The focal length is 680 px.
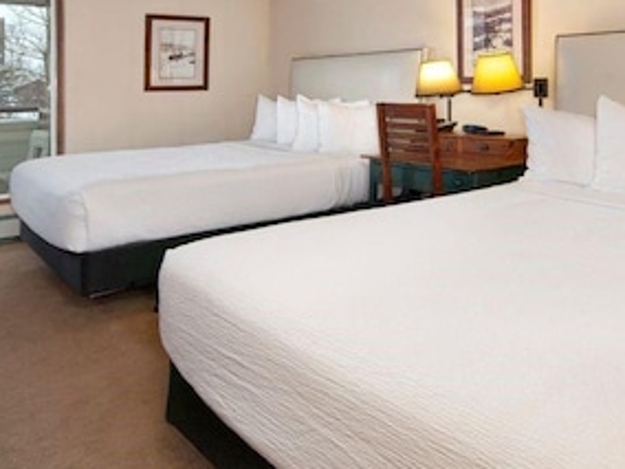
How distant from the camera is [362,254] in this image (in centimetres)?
209

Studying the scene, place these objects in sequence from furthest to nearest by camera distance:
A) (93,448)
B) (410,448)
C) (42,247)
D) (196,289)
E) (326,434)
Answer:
(42,247), (93,448), (196,289), (326,434), (410,448)

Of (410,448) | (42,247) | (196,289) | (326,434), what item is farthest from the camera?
(42,247)

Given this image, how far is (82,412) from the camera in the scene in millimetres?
2772

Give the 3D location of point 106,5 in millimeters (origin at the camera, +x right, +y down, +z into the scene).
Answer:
(-1756, -1992, 5997)

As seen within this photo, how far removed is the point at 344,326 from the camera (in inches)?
60.9

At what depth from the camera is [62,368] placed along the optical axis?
3209 mm

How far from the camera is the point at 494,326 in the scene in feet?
4.87

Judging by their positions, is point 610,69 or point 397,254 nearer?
point 397,254

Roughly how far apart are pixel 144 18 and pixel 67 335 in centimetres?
357

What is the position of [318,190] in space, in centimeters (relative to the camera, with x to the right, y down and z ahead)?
(5, -30, 460)

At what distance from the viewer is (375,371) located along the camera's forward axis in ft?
4.47

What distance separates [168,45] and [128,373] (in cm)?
404

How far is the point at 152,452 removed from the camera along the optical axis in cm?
245

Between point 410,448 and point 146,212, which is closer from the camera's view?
point 410,448

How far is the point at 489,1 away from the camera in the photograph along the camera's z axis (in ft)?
13.9

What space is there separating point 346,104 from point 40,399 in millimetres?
3090

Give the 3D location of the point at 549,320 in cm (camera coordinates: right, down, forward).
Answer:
(54, 19, 150)

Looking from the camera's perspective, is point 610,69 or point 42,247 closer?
point 610,69

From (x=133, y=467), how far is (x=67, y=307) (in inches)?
75.5

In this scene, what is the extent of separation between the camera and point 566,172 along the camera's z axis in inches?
128

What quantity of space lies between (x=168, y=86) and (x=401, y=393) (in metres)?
5.62

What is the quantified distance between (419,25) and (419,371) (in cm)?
403
